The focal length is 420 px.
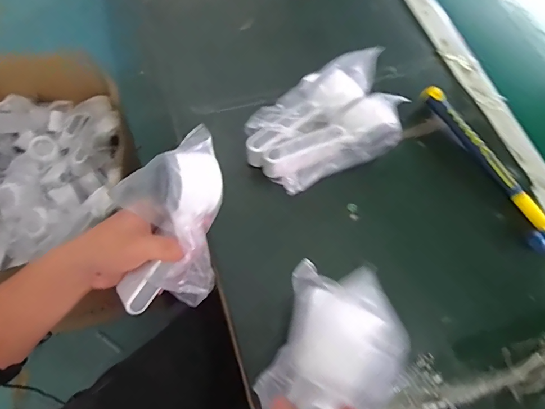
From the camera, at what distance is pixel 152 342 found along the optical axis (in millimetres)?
639

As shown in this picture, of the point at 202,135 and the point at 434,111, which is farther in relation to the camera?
the point at 434,111

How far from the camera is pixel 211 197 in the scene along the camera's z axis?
40.8 cm

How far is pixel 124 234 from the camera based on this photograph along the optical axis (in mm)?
386

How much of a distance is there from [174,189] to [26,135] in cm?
60.0

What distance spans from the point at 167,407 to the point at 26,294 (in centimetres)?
32.1

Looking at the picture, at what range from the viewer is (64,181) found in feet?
2.595

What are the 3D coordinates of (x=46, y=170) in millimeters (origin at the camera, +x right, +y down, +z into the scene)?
(-441, -67, 795)

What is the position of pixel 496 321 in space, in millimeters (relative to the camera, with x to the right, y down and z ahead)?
(240, 126, 468)

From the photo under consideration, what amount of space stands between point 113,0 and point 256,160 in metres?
1.761

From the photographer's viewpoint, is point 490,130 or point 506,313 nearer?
point 506,313

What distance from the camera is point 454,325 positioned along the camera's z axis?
47.7 centimetres

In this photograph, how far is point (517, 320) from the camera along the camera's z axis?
46.9 cm

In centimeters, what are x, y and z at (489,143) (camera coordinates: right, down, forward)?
(27.6, -7.8, 55.9)

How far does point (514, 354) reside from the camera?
45.6 centimetres

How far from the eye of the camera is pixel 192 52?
62.1 centimetres

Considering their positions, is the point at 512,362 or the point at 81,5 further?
the point at 81,5

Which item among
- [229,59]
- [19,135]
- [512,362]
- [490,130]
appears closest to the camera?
[512,362]

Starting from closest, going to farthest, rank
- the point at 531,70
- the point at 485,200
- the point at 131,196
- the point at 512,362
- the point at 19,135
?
1. the point at 131,196
2. the point at 512,362
3. the point at 485,200
4. the point at 19,135
5. the point at 531,70

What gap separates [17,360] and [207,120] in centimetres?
36.2

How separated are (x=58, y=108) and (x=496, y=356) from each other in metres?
0.833

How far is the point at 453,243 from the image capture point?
515 millimetres

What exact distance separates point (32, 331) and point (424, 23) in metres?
0.675
